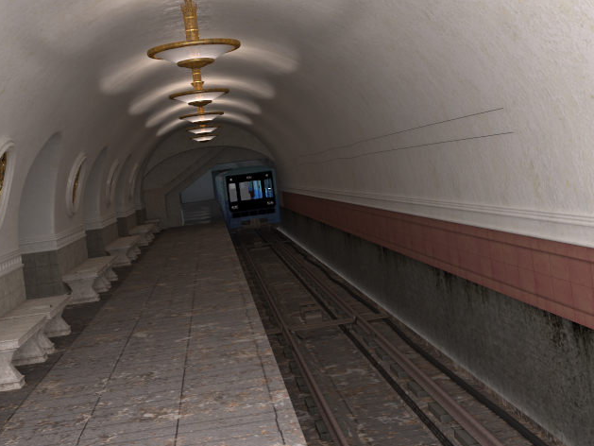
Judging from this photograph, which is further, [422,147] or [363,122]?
[363,122]

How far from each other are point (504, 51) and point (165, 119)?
19201mm

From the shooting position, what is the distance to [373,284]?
16.8 meters

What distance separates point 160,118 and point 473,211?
625 inches

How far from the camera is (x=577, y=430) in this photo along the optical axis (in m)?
7.65

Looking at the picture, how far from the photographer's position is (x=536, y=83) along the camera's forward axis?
21.6 ft

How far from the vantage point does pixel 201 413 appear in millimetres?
6837

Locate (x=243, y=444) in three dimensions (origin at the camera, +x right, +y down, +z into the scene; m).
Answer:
(-0.38, 1.54, 5.94)

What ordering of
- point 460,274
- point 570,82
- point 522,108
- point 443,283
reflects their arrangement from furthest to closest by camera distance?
point 443,283 → point 460,274 → point 522,108 → point 570,82

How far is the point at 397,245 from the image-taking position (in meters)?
13.6

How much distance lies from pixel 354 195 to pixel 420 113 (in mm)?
6747

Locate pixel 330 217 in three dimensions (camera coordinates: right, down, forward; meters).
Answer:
(0.85, -0.13, 20.87)

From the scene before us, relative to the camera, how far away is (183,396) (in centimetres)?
744

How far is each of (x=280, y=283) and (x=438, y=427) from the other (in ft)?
44.5

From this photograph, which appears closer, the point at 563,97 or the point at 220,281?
the point at 563,97

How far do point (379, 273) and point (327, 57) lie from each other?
554 cm

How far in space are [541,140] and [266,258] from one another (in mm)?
22312

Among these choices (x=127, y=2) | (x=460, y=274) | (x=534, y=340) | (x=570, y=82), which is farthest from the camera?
(x=460, y=274)

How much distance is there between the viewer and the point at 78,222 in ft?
55.5

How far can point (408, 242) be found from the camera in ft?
42.1

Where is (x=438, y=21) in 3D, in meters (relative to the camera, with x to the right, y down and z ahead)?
(1.28, -1.81, 7.45)

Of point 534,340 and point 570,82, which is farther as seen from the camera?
point 534,340

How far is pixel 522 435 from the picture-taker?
836 cm
